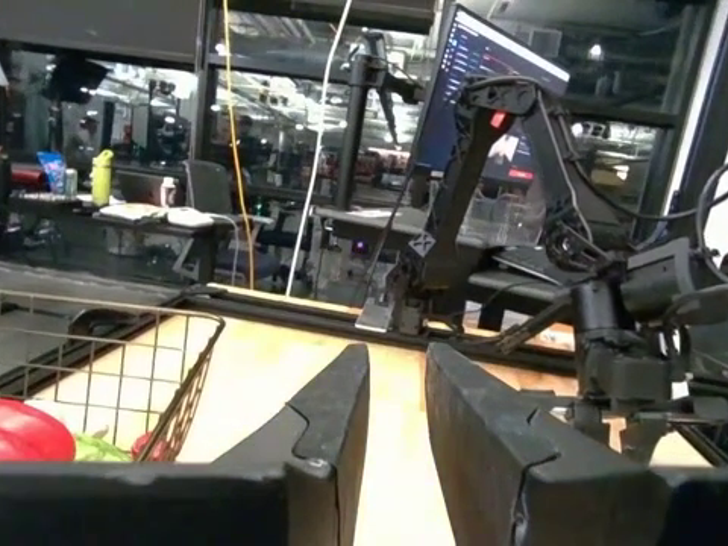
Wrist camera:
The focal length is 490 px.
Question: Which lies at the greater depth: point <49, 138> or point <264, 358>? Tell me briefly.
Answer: The more distant is point <49, 138>.

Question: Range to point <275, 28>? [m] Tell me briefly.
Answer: I'd say 3.31 meters.

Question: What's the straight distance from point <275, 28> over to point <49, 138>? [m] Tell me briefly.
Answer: The distance is about 1.72 meters.

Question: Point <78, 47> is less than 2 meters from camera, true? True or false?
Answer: false

